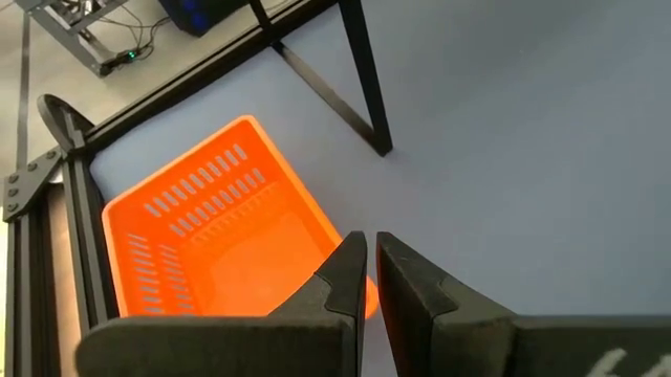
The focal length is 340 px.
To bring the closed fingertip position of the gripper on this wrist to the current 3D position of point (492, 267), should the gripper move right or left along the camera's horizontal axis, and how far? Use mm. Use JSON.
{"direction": "right", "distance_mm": 76}

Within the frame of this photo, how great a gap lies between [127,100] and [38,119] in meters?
0.748

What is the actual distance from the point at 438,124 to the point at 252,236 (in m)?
0.158

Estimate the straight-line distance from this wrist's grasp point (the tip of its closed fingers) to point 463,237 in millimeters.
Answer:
113

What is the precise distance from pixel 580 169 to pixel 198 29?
250.3cm

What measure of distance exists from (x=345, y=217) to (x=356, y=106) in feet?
0.338

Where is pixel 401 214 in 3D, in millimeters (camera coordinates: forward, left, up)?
(221, -41, -15)

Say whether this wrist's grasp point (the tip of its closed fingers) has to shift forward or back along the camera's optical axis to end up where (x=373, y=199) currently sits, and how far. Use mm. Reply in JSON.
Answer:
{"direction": "forward", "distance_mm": 122}

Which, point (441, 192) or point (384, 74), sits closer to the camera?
point (441, 192)

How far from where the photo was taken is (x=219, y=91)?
0.345m

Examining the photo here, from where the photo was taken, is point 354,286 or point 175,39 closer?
point 354,286

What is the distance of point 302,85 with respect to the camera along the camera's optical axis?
0.315 m

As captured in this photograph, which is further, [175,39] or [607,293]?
[175,39]

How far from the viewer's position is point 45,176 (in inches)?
12.29

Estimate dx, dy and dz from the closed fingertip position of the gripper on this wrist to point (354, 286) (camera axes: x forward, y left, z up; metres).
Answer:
(-0.039, 0.007, -0.001)

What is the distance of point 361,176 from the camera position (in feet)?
0.803

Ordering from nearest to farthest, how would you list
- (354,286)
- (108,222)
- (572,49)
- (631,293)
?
(354,286) → (631,293) → (108,222) → (572,49)

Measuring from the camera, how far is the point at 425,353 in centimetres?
6.3

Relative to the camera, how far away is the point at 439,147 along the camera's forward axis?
24.0 centimetres

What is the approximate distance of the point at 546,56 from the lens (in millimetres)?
257

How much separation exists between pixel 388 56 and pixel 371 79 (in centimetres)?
12.8

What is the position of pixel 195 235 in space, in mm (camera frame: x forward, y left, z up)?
(250, 106, -32)

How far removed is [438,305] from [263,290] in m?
0.173

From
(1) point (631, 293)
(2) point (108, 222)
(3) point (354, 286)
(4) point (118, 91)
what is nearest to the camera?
(3) point (354, 286)

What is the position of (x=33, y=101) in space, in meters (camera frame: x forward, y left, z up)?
(2.456, 2.231, 0.663)

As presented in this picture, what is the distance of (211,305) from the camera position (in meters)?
0.220

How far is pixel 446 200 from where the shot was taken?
21.8 centimetres
